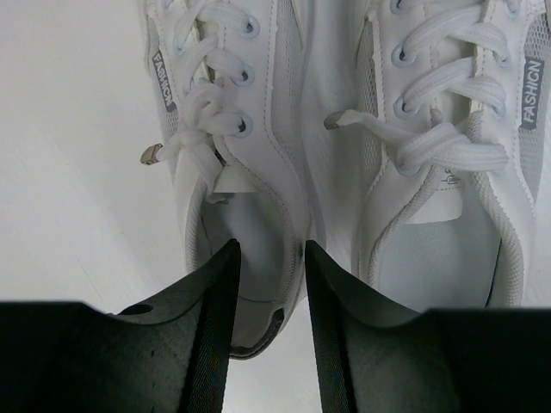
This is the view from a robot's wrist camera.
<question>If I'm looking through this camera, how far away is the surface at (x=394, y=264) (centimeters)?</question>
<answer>About 18.6 cm</answer>
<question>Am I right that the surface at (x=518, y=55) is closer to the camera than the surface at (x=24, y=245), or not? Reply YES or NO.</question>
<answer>YES</answer>
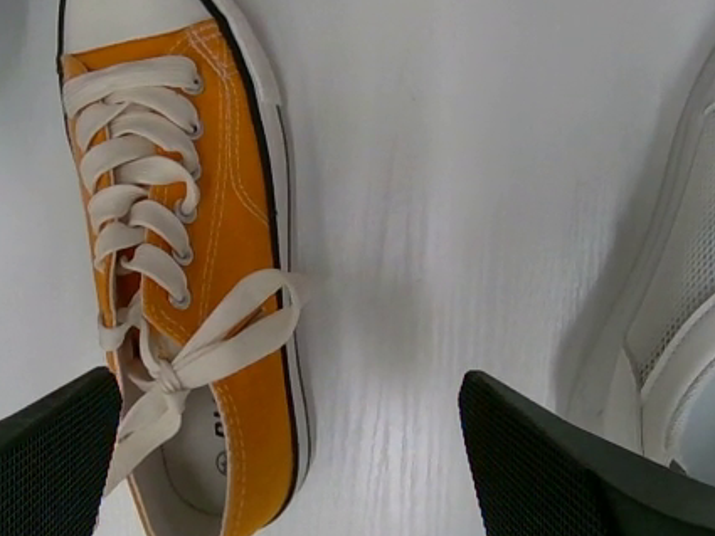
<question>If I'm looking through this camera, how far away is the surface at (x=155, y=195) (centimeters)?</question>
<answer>About 23.3 cm</answer>
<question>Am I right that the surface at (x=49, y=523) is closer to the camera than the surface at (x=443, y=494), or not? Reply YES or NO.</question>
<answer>YES</answer>
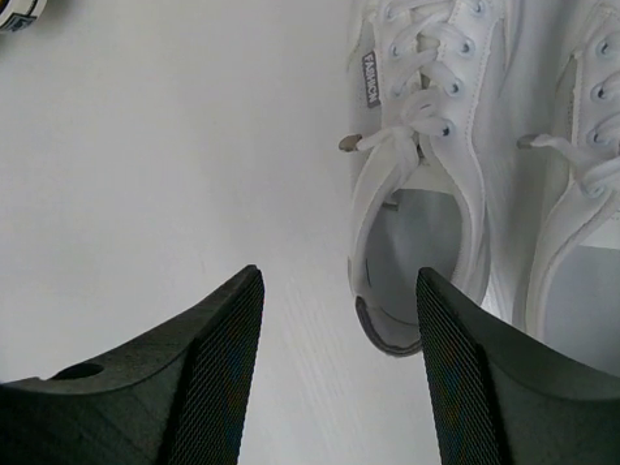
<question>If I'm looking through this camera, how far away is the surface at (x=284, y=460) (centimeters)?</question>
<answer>About 35.7 cm</answer>
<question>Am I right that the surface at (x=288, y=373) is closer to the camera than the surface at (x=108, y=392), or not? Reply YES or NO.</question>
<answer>NO</answer>
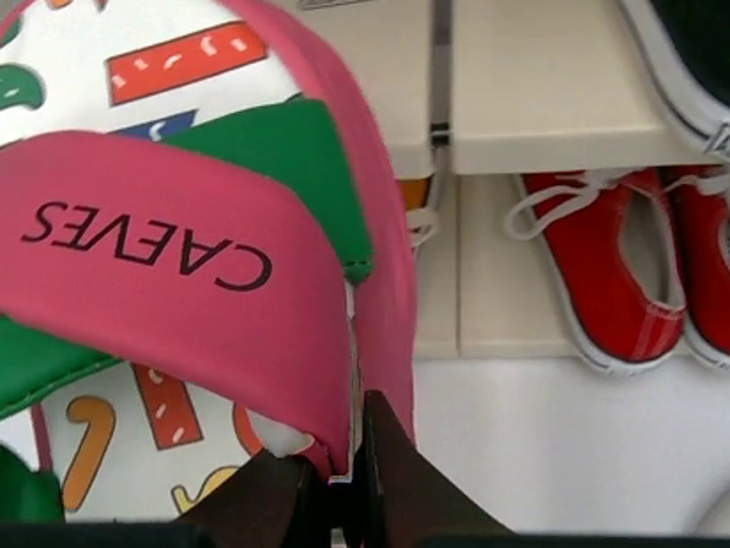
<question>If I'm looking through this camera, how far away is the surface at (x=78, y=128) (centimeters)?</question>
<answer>About 17.3 cm</answer>
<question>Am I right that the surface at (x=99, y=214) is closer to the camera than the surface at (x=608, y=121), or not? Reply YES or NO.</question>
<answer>YES</answer>
